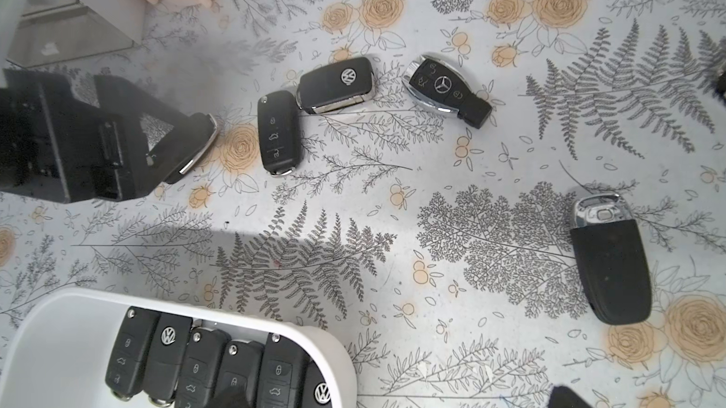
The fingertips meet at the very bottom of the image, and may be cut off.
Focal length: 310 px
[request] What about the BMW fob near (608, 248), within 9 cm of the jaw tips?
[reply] no
